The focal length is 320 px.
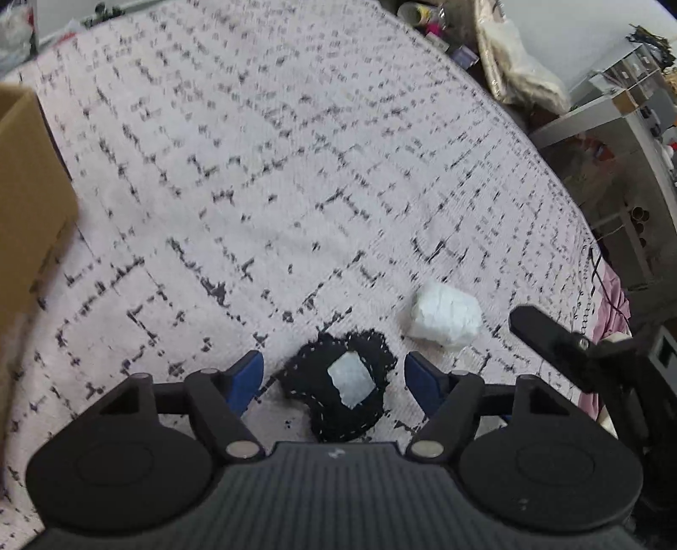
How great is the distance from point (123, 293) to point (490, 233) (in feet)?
0.986

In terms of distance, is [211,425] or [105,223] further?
[105,223]

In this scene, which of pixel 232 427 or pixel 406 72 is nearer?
pixel 232 427

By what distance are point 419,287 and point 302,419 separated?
0.118 metres

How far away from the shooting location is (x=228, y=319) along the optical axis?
0.160 m

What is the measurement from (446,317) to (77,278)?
0.218 metres

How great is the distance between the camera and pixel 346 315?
185 millimetres

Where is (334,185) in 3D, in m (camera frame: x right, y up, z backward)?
(-0.001, 0.068, -0.213)

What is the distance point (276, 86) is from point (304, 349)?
21.6 cm

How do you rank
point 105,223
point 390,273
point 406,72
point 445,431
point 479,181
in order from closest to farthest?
point 445,431 < point 105,223 < point 390,273 < point 479,181 < point 406,72

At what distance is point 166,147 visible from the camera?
0.176 m

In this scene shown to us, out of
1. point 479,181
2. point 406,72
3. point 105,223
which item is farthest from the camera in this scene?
point 406,72

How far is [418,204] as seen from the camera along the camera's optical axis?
0.793 feet

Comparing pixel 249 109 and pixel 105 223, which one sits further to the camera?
pixel 249 109

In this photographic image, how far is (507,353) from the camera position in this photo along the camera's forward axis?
0.217 meters

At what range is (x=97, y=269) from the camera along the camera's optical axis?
14.1cm

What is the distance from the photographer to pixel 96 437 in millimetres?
49

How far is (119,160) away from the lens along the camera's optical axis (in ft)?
0.529

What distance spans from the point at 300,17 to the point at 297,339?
380 mm

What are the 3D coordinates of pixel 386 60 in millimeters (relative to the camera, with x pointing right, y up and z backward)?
(64, 282, -325)

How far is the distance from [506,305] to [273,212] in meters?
0.200

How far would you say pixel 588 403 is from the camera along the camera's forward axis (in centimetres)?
28.2

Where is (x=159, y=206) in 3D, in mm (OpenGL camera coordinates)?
(-106, 45, -164)
